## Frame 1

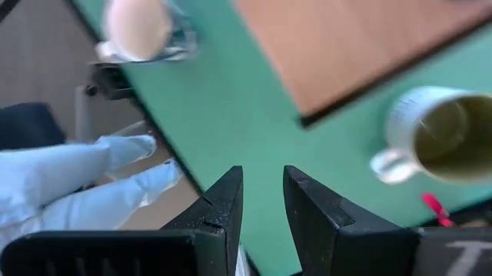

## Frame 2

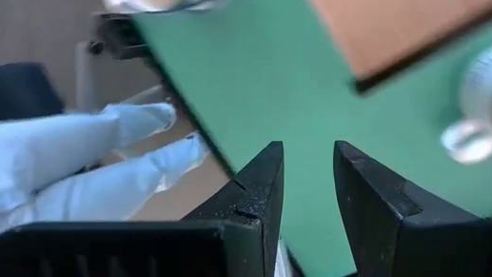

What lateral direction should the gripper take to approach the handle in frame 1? right
